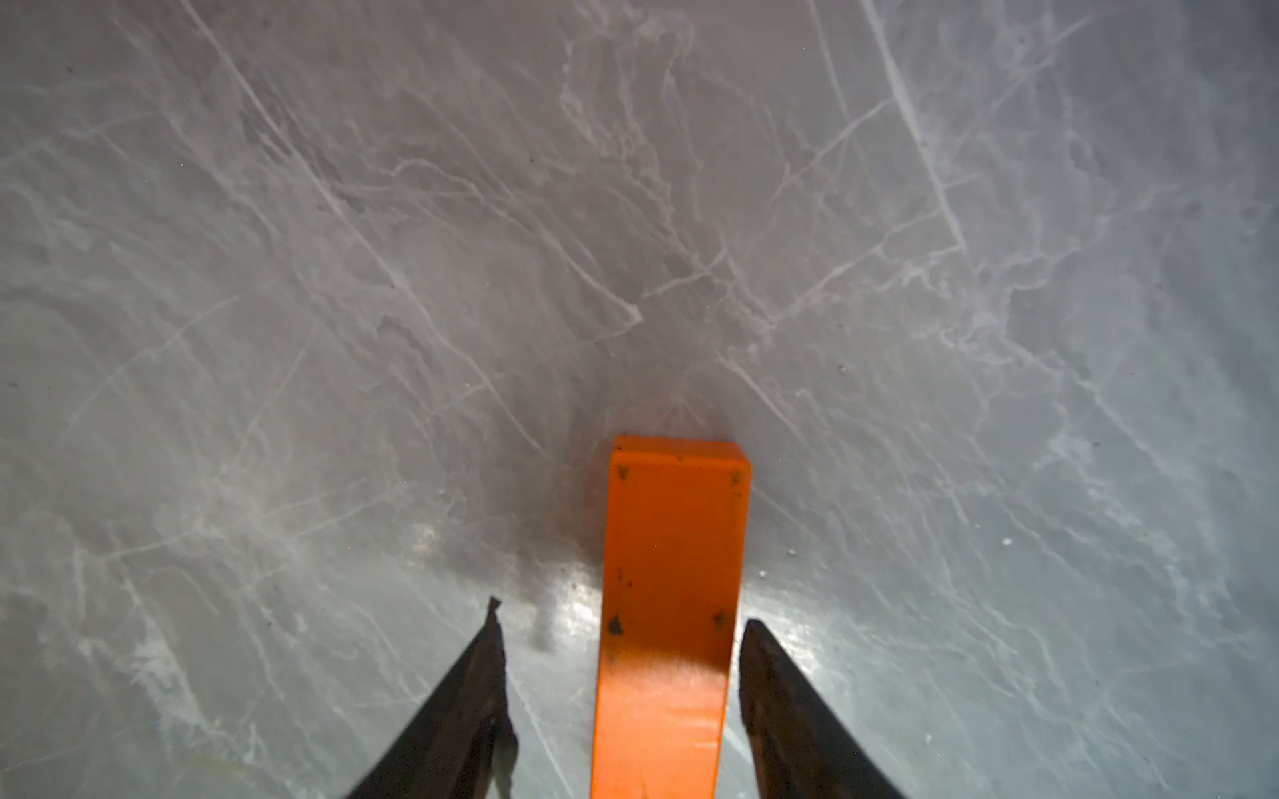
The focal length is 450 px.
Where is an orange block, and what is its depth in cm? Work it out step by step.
Pixel: (677, 484)
Edges: (602, 616), (734, 625)
Span in the image = sqrt((734 - 602)**2 + (625 - 616)**2) = 132 px
Real span ~ 2.9 cm
Distance = focal length * real span / span in the image = 450 * 2.9 / 132 = 9.9 cm
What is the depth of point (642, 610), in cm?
9.6
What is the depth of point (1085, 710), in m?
0.113
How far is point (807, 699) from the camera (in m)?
0.072
